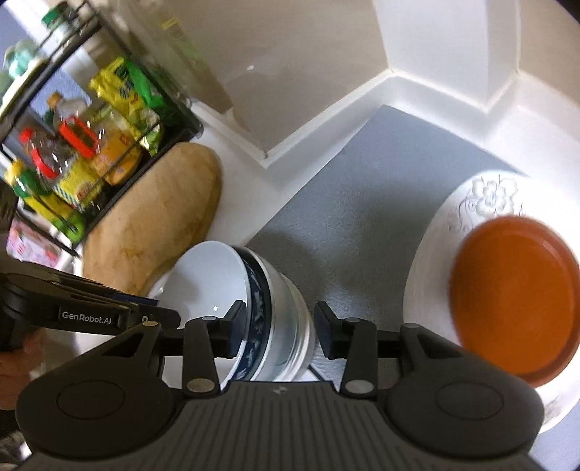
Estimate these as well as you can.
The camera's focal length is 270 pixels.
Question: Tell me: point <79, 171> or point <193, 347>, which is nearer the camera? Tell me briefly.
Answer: Should be point <193, 347>.

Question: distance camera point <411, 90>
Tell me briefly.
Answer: Point <411, 90> sits about 28.7 cm away.

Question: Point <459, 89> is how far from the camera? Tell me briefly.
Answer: About 23.0 cm from the camera.

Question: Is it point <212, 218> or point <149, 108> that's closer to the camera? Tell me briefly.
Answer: That's point <212, 218>.

